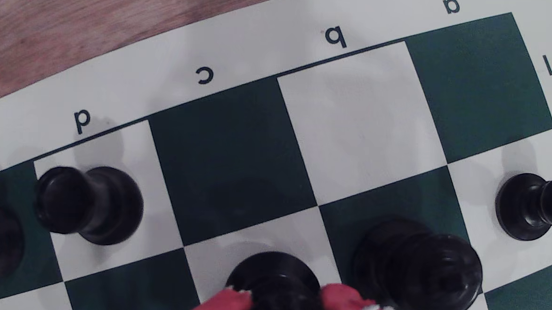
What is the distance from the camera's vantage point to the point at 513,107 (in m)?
0.15

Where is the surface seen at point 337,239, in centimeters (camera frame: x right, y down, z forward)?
(1.6, 2.2, 15.1)

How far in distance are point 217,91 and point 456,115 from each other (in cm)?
6.6

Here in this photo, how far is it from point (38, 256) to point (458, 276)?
0.12 meters

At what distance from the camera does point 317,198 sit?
15.3 centimetres

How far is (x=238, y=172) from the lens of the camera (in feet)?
0.51

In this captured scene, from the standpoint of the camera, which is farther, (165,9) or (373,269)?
(165,9)

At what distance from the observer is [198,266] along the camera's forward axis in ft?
0.50

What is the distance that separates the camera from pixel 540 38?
156 millimetres

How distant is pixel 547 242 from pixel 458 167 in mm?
35

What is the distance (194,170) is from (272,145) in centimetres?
2.2

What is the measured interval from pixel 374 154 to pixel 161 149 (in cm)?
5.7

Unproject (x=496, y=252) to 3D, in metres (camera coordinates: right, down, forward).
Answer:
(0.061, 0.026, 0.149)

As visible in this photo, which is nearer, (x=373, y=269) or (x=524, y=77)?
(x=373, y=269)

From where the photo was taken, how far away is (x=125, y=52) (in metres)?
0.16

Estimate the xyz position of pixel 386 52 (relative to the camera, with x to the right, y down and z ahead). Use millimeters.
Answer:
(31, -29, 157)

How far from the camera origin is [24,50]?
0.536 feet

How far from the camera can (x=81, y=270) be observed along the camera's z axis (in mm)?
153

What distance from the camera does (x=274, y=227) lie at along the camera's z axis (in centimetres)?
15.2

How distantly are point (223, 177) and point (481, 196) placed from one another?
0.232 ft

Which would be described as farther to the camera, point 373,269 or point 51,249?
point 51,249
